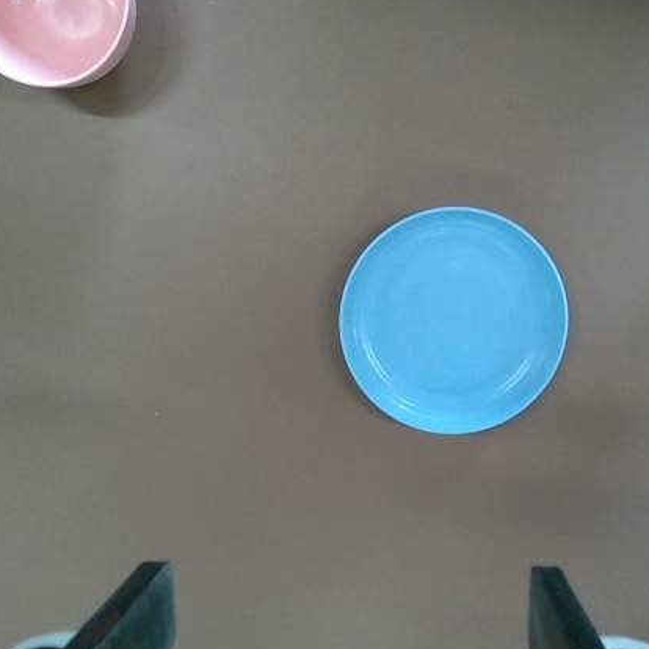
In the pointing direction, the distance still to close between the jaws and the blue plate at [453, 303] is 38.6 cm.
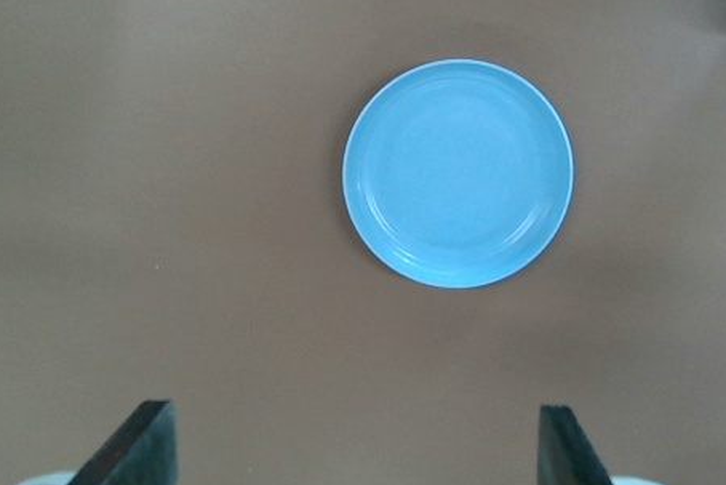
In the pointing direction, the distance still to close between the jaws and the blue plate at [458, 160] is 39.2 cm.
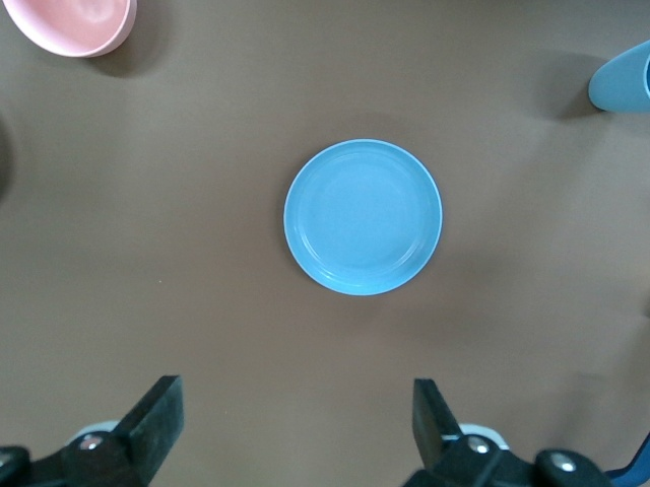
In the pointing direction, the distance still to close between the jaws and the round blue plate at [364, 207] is 35.4 cm.
